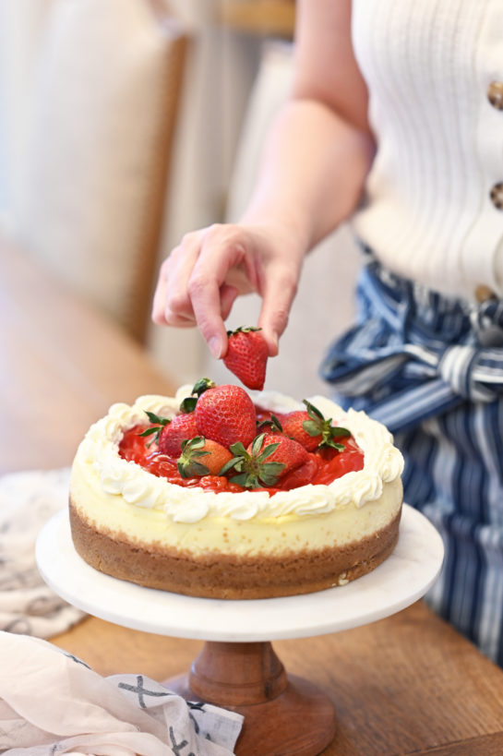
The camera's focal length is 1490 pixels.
<question>What's the camera's distance to the strawberry cheesecake? Use a full sentence.</question>
<answer>The camera depth at the strawberry cheesecake is 98.3 centimeters.</answer>
<question>Calculate the distance from the whipped cream border at column 234, row 502 to the strawberry topping glaze at column 298, row 477. Use a full sentence.</question>
<answer>Going straight from the whipped cream border at column 234, row 502 to the strawberry topping glaze at column 298, row 477 covers 6.5 centimeters.</answer>
<question>Please tell me the depth of the whipped cream border as seen from the camera. Use a full sentence.</question>
<answer>Seen from the camera, the whipped cream border lies at a depth of 96.5 centimeters.</answer>
<question>How far back from the lens is the strawberry topping glaze? Use a full sentence.</question>
<answer>Along the camera's viewing axis, the strawberry topping glaze is 101.2 centimeters out.</answer>
<question>How far off is the fresh strawberry at column 265, row 461 from whoever took this picture? Use a full sentence.</question>
<answer>The depth of the fresh strawberry at column 265, row 461 is 99.1 centimeters.</answer>
